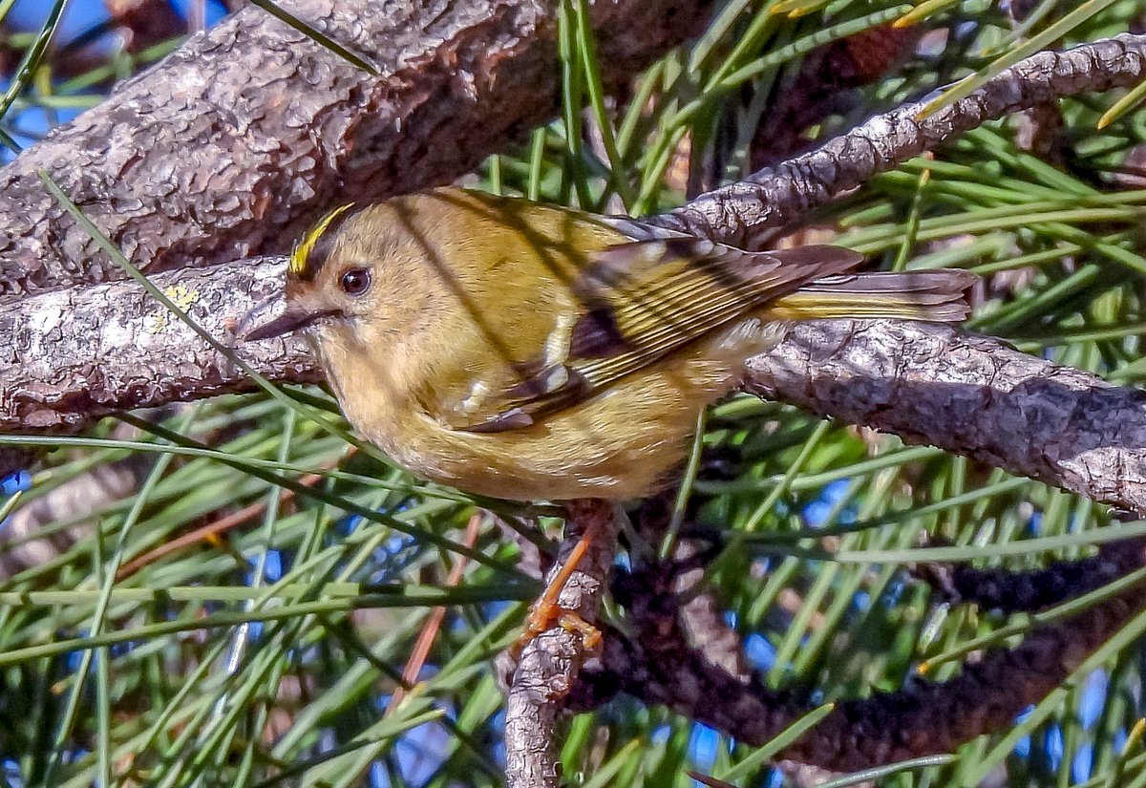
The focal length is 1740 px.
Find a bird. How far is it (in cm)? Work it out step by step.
Location: (555, 335)
Opposite edges: (251, 335), (962, 318)
Size in the image = √((962 - 251)² + (335 - 318)²) = 711 px
Actual size ≈ 8.6 cm
Depth = focal length × actual size / size in the image = 1740 × 8.6 / 711 = 21.0 cm
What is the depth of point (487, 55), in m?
0.20
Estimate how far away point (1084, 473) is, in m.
0.16
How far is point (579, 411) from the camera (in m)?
0.21
